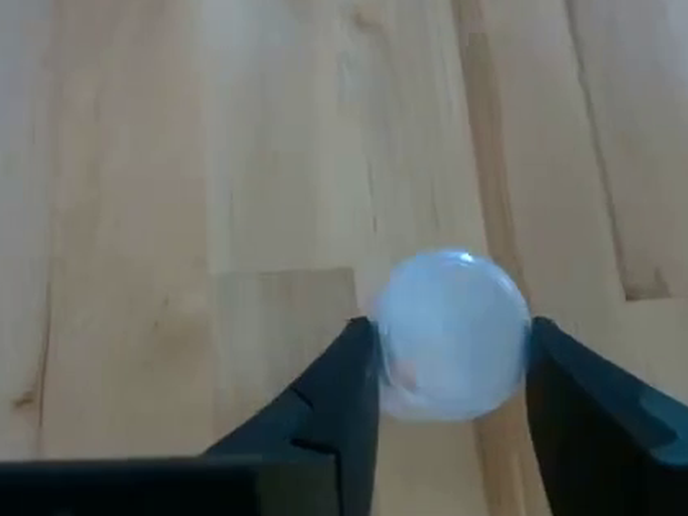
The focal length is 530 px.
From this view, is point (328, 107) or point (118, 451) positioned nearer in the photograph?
point (118, 451)

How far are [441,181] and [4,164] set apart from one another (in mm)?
133

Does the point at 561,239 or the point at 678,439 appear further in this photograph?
the point at 561,239

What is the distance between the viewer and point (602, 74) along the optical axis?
7.27 inches

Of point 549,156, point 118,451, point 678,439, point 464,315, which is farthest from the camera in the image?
point 549,156

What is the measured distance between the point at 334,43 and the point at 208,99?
4.6cm

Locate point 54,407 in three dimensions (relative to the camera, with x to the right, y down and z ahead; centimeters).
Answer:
(-7.9, 4.1, 15.8)

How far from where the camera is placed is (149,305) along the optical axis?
0.165 metres

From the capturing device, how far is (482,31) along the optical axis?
18.8 centimetres

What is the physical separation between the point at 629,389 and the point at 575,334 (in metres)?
0.097

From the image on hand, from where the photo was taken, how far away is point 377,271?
0.549 ft

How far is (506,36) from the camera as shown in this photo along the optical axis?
188 millimetres

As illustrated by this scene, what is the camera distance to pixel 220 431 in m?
0.156

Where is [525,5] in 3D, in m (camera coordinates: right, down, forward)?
(0.067, -0.093, 0.191)

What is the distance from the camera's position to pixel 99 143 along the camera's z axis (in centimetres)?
17.6

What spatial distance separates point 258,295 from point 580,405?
4.32 inches

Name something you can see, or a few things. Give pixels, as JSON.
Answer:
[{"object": "small clear bottle", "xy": [449, 331]}]

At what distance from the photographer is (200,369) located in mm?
160
